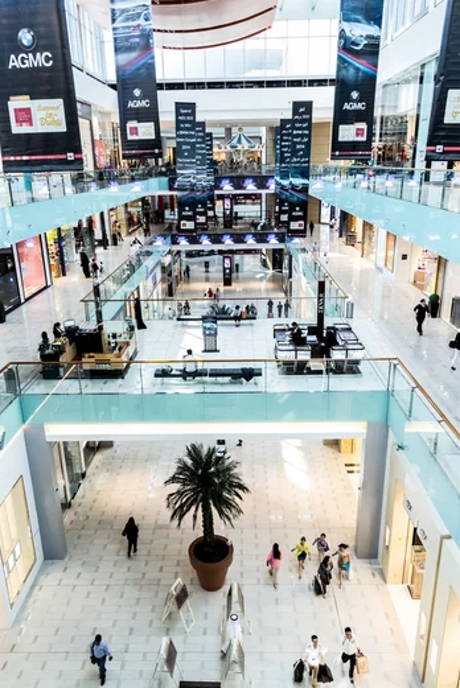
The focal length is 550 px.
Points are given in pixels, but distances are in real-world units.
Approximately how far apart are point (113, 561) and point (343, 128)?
13619 millimetres

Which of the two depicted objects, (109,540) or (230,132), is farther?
(230,132)

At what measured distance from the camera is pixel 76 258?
31.6m

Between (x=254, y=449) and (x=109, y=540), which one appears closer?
(x=109, y=540)

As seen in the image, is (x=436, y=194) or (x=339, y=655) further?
(x=436, y=194)

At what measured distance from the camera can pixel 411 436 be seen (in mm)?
9932

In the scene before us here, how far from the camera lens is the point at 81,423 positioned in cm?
1194

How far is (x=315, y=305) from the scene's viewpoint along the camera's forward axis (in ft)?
66.9

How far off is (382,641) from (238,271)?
3390cm

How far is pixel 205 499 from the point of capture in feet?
38.1

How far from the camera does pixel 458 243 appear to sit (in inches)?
457

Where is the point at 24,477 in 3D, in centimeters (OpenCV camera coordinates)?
(-454, 295, 1207)

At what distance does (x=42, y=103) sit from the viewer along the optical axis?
968 centimetres

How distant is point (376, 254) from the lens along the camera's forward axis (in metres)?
29.4

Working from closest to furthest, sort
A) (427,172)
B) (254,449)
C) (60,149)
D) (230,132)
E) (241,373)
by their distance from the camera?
(60,149), (241,373), (427,172), (254,449), (230,132)

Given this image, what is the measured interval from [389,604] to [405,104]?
23113 mm

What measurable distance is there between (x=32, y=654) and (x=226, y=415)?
229 inches

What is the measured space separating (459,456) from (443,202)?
7.26m

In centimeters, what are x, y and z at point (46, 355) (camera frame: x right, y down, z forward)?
(-452, 29, 1349)

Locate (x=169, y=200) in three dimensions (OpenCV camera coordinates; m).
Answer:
(-6.22, -14.91, 56.41)

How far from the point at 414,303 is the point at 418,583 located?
12.1 meters

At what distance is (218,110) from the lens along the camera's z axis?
137ft

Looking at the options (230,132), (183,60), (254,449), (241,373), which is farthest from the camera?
(230,132)
